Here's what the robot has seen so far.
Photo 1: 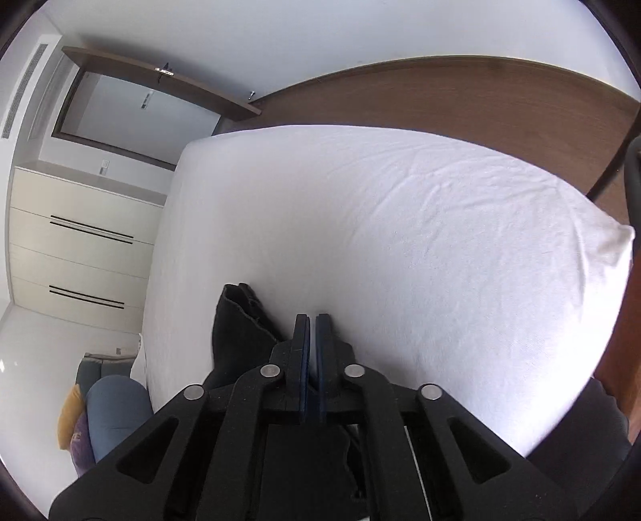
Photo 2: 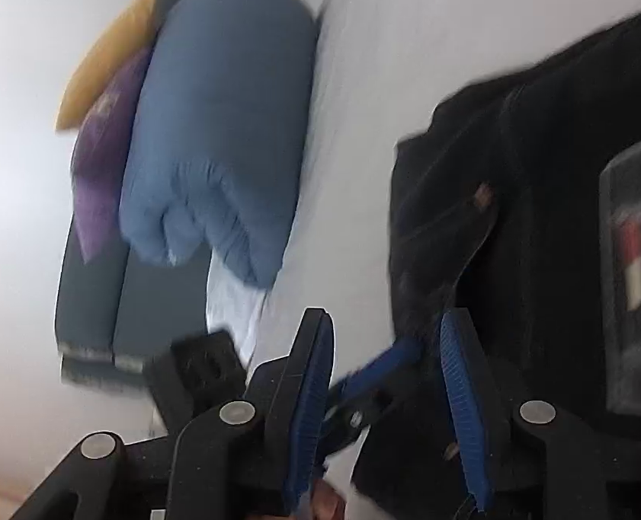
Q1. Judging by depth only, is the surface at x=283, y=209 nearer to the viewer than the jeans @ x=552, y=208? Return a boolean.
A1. false

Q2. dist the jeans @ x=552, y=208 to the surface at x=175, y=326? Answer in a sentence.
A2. The distance is about 188 cm.

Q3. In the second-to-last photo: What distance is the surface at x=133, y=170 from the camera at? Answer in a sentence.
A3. The surface at x=133, y=170 sits about 210 cm away.

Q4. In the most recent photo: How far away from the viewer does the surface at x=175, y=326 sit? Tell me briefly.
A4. Roughly 192 cm.

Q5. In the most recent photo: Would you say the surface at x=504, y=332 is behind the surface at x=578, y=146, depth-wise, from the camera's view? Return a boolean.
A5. true

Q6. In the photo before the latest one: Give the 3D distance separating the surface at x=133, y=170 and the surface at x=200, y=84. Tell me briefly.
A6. Roughly 131 cm in a straight line.

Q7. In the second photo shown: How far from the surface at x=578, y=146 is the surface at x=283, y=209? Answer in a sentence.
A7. I get 78 cm.

